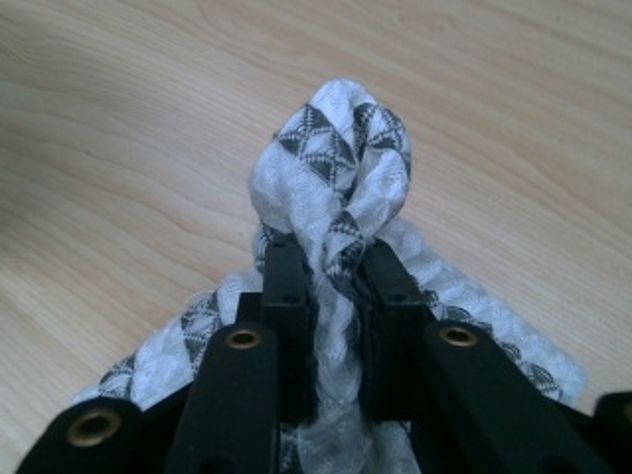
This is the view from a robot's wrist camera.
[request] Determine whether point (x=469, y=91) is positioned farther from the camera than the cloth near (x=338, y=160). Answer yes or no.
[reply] yes
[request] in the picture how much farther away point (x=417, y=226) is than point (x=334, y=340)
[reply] 0.118 m
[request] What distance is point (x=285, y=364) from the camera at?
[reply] 0.076 m
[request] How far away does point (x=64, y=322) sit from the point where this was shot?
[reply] 0.172 m
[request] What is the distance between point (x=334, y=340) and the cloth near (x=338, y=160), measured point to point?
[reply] 0.038 m
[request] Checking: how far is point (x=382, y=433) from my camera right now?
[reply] 0.092 m
